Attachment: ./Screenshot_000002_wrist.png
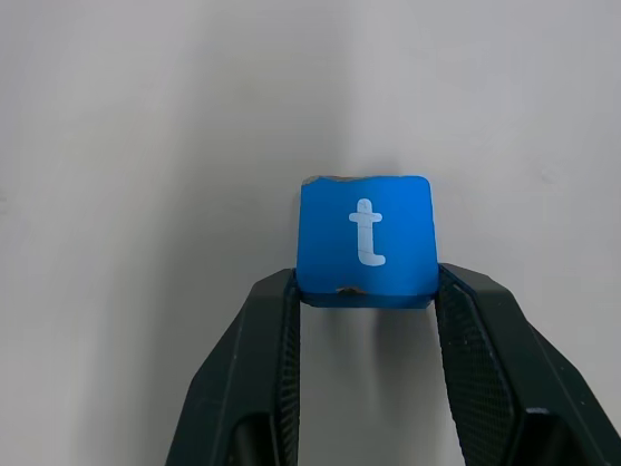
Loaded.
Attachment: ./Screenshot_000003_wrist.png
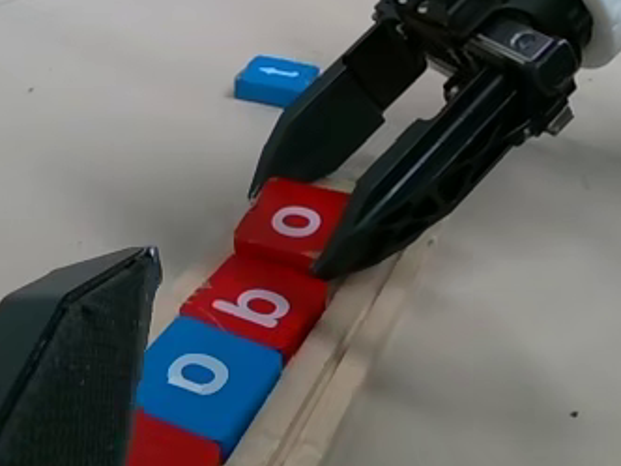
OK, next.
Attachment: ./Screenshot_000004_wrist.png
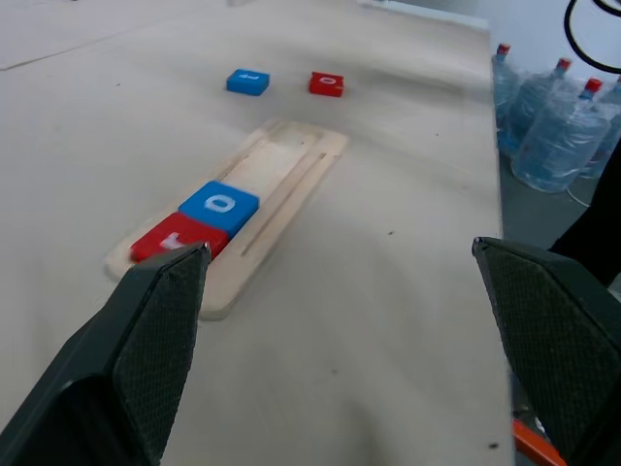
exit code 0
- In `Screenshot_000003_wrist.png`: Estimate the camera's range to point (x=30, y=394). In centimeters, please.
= 6.8
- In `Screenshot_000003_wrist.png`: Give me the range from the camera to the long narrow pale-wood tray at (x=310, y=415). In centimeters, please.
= 17.6
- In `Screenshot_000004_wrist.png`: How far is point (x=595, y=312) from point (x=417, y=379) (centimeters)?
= 9.0
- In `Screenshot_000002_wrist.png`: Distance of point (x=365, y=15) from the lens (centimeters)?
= 14.9
